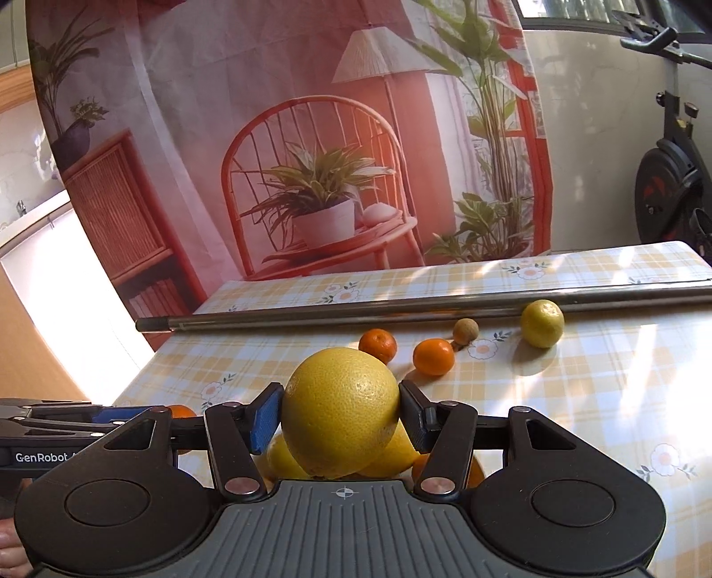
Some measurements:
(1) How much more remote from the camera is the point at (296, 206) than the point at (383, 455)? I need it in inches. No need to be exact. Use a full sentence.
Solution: The depth offset of the point at (296, 206) relative to the point at (383, 455) is 19 in.
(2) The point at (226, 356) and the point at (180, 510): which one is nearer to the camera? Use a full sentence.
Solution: For the point at (226, 356) versus the point at (180, 510), closer to the camera is the point at (180, 510).
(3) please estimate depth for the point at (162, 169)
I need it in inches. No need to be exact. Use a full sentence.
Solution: The camera's distance to the point at (162, 169) comes out to 22 in.
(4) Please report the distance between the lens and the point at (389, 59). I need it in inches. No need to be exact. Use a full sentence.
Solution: The camera sees the point at (389, 59) at a depth of 22 in.
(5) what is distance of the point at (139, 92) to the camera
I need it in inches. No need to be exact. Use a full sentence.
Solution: In this image, the depth of the point at (139, 92) is roughly 18 in.
